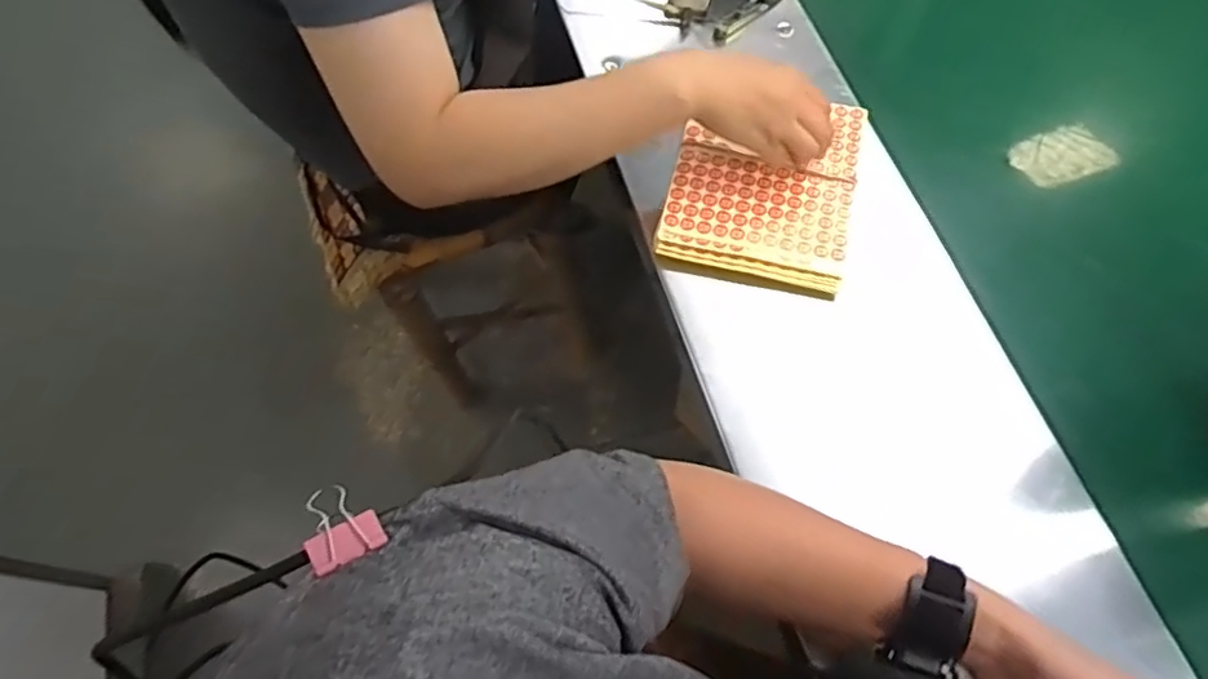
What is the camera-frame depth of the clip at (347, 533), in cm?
25.6
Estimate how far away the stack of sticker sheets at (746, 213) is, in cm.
63.3
